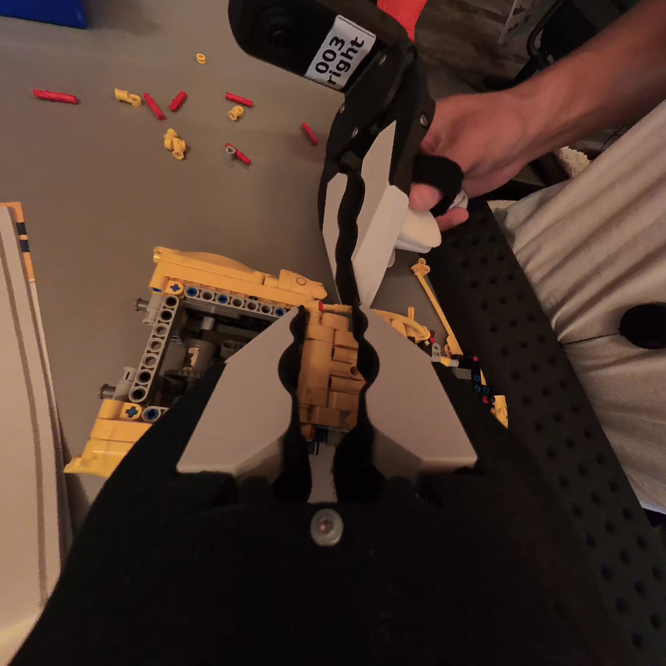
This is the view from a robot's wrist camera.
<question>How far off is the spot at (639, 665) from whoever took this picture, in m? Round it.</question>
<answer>Close to 0.19 metres.</answer>
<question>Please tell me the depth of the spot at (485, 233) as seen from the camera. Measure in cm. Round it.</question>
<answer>28 centimetres.</answer>
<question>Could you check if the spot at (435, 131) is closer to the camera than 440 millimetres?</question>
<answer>Yes</answer>
